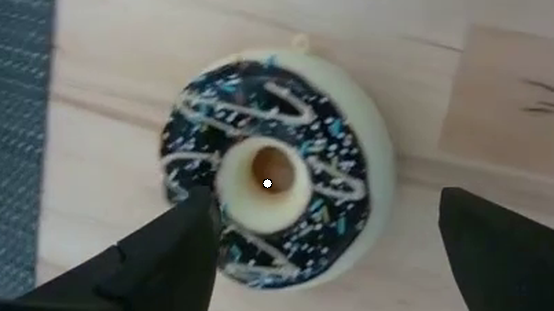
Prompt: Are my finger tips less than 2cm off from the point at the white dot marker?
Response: No

